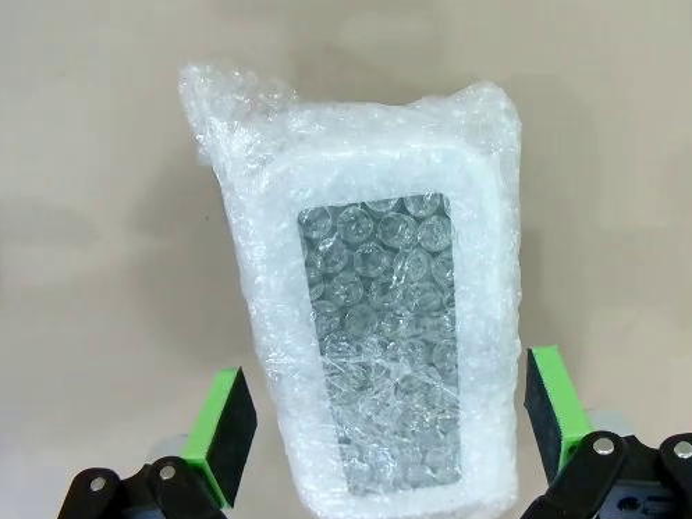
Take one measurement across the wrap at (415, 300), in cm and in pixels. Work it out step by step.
Actual size ~ 7.9 cm
Opposite edges: (245, 300), (518, 300)
Apparent size = 518 - 245 = 273 px
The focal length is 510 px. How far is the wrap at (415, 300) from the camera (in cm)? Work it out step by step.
Depth = focal length * actual size / apparent size = 510 * 7.9 / 273 = 14.8 cm
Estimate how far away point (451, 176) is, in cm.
13.0
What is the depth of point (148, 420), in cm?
21.4
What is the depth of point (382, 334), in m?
0.142
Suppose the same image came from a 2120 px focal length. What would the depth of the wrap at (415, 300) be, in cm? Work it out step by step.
Depth = focal length * actual size / apparent size = 2120 * 7.9 / 273 = 61.3 cm
